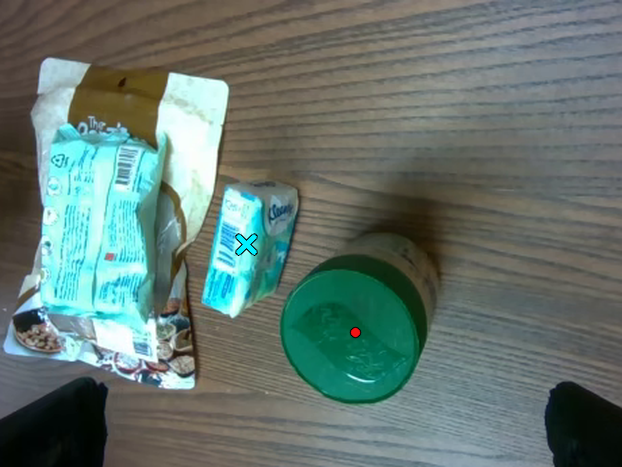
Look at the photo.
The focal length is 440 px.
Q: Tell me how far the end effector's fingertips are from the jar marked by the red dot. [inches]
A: Around 3.9 inches to the jar marked by the red dot.
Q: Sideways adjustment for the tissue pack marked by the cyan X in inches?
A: Should be 2.0 inches left.
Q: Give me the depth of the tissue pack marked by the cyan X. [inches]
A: 9.4 inches or so.
